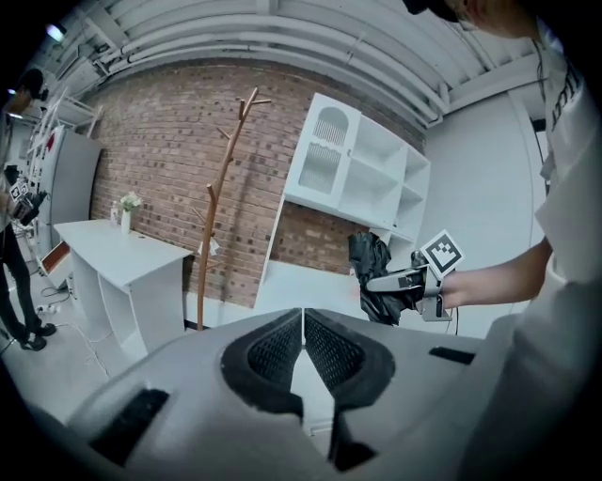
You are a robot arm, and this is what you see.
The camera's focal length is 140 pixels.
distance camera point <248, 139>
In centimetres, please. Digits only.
85.1

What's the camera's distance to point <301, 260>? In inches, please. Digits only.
42.0

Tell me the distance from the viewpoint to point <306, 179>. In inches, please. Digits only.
26.9

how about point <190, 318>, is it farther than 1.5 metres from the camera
no

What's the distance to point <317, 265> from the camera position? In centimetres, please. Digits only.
109.8

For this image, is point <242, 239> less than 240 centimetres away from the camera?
yes

